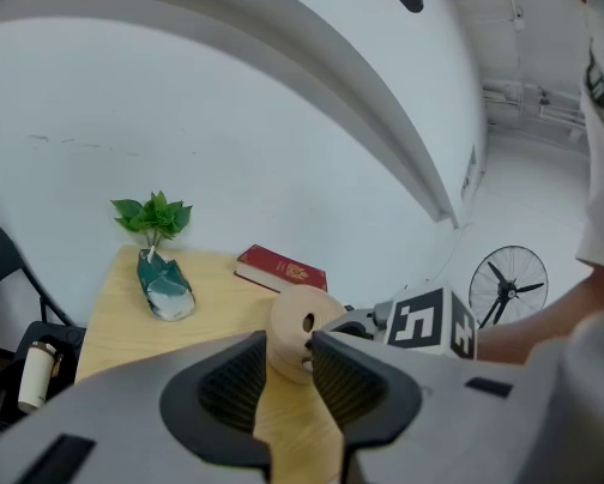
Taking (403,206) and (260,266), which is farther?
(403,206)

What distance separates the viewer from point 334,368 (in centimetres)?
8.9

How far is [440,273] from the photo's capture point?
2.182 meters

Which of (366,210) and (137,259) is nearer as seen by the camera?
(137,259)

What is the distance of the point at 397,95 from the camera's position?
530 mm

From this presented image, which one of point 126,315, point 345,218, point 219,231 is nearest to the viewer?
point 126,315

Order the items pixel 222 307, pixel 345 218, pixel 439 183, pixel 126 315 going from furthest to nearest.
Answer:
pixel 439 183, pixel 345 218, pixel 222 307, pixel 126 315

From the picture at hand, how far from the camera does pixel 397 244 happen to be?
1.348m

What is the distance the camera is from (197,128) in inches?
15.78

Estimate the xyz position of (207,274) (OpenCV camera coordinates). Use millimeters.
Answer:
(-254, 90, 449)

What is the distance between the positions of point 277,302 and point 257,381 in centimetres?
26.2

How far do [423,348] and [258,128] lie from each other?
61.6 cm

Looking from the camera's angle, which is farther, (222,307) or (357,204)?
(357,204)

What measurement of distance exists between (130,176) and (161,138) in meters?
0.133

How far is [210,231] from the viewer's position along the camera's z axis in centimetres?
54.2

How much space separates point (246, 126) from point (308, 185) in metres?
0.310

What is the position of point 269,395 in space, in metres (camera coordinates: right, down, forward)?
(-0.047, 0.237, 0.224)

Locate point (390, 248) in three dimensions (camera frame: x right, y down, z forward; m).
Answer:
(0.662, 0.049, 1.295)

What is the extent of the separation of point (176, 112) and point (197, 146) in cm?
11.2

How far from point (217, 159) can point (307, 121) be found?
0.339 metres

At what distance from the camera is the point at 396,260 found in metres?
1.461

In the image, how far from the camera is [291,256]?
780 millimetres

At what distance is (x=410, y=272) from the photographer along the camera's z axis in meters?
1.849
